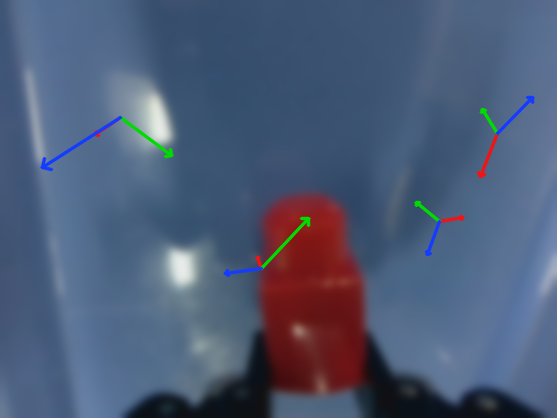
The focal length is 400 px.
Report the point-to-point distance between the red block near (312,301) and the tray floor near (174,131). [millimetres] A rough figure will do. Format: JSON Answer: {"answer_mm": 72}
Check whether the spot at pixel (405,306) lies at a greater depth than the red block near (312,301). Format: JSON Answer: {"answer": true}
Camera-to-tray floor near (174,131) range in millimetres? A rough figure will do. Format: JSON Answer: {"answer_mm": 134}
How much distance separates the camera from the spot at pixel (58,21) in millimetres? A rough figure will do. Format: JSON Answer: {"answer_mm": 116}
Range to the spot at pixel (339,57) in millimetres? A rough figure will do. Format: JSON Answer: {"answer_mm": 134}
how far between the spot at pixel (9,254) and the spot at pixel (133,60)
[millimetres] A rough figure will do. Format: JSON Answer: {"answer_mm": 78}
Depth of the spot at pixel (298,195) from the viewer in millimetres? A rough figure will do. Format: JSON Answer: {"answer_mm": 152}
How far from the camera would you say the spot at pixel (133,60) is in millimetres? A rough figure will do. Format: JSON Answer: {"answer_mm": 124}
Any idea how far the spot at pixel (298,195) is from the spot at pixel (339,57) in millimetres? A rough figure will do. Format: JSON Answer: {"answer_mm": 50}
